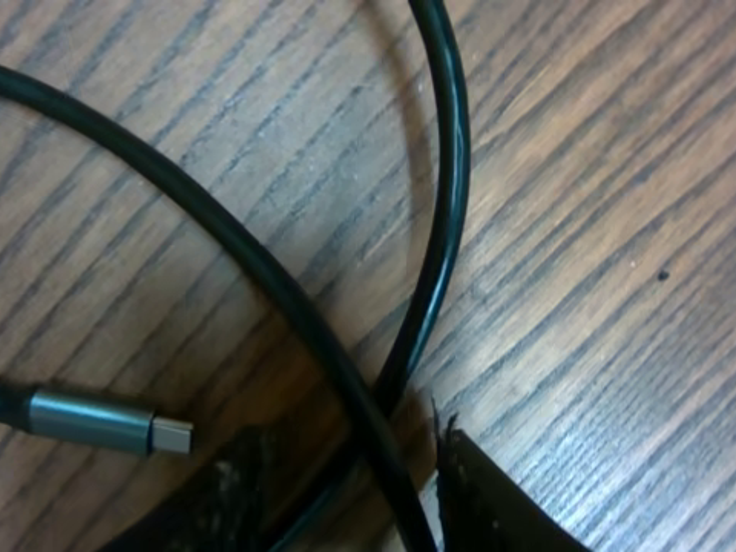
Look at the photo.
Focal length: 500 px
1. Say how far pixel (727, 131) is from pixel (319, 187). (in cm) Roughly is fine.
Approx. 9 centimeters
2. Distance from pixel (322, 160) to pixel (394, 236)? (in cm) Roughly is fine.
Approx. 2 centimeters
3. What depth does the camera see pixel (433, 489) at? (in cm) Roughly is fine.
Approx. 10 centimeters
